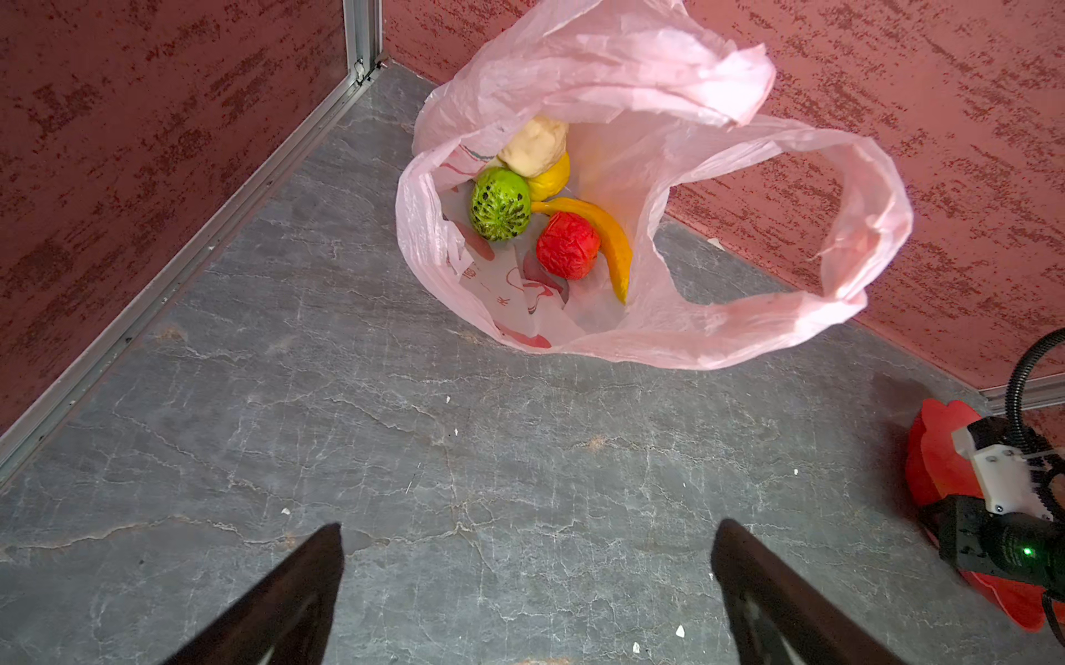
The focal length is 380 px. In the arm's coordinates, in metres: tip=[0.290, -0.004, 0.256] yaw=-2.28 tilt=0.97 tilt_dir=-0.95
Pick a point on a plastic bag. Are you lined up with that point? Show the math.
Plastic bag: at (656, 91)
Spot straight below the gripper: (423, 537)
Gap right in the image ≈ 0.021 m
Gap up in the image ≈ 0.105 m
Image right, in the arm's axes = (cos(yaw), sin(yaw)) = (cos(-2.28), sin(-2.28)) = (-0.651, -0.759)
Image up, in the arm's axes = (-sin(yaw), cos(yaw)) = (0.759, -0.651)
Move = gap right × image right + gap up × image up = 0.021 × (-0.651, -0.759) + 0.105 × (0.759, -0.651) = (0.066, -0.084) m
Goal = tip + move = (0.290, -0.004) + (0.066, -0.084) = (0.356, -0.088) m
Length of the move = √(0.066² + (-0.084)²) = 0.107 m
Lined up (within 0.02 m)? 0.107 ≥ 0.02, so no
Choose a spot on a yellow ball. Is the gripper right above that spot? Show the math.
Yellow ball: at (545, 190)
Spot straight below the gripper: (423, 537)
Gap right in the image ≈ 0.101 m
Gap up in the image ≈ 0.350 m
Image right, in the arm's axes = (cos(yaw), sin(yaw)) = (cos(-2.28), sin(-2.28)) = (-0.651, -0.759)
Image up, in the arm's axes = (-sin(yaw), cos(yaw)) = (0.759, -0.651)
Move = gap right × image right + gap up × image up = 0.101 × (-0.651, -0.759) + 0.350 × (0.759, -0.651) = (0.200, -0.305) m
Goal = tip + move = (0.290, -0.004) + (0.200, -0.305) = (0.490, -0.309) m
Length of the move = √(0.200² + (-0.305)²) = 0.365 m
Lined up (within 0.02 m)? 0.365 ≥ 0.02, so no
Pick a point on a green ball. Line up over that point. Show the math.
Green ball: at (501, 201)
Spot straight below the gripper: (423, 537)
Gap right in the image ≈ 0.039 m
Gap up in the image ≈ 0.293 m
Image right, in the arm's axes = (cos(yaw), sin(yaw)) = (cos(-2.28), sin(-2.28)) = (-0.651, -0.759)
Image up, in the arm's axes = (-sin(yaw), cos(yaw)) = (0.759, -0.651)
Move = gap right × image right + gap up × image up = 0.039 × (-0.651, -0.759) + 0.293 × (0.759, -0.651) = (0.197, -0.220) m
Goal = tip + move = (0.290, -0.004) + (0.197, -0.220) = (0.487, -0.224) m
Length of the move = √(0.197² + (-0.220)²) = 0.295 m
Lined up to begin with (within 0.02 m)? 0.295 ≥ 0.02, so no
